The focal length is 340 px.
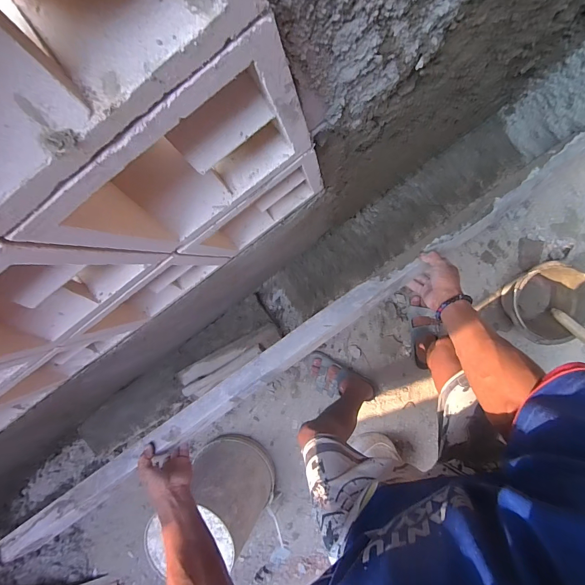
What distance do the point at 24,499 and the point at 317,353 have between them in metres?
1.30

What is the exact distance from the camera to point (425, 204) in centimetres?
104.6

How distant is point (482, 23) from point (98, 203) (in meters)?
0.45

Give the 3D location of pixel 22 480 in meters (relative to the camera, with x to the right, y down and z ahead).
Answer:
(-1.049, 0.746, 1.386)

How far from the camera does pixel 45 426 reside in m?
1.36

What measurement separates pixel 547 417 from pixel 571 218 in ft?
3.50

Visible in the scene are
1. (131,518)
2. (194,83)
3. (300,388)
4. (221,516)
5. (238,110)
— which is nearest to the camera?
(194,83)

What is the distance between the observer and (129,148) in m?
0.21

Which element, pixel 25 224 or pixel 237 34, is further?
pixel 25 224

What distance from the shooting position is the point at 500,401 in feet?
1.29

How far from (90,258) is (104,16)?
18.8cm

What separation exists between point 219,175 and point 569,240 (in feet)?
3.84

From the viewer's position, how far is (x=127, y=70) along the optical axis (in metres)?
0.17

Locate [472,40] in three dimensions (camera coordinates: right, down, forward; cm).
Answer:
(21.8, -29.8, 40.0)

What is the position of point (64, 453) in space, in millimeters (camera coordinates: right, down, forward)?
(-885, 640, 1375)

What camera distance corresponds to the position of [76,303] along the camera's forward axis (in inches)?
15.82

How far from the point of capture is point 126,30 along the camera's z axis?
6.80 inches

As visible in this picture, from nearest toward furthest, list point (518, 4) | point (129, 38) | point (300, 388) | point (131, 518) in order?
point (129, 38) < point (518, 4) < point (300, 388) < point (131, 518)

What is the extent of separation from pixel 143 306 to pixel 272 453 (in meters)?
0.86

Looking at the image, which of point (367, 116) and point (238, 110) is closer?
point (238, 110)

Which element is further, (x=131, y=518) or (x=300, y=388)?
(x=131, y=518)

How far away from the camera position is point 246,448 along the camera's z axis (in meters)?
1.15

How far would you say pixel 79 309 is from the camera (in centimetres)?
40.7
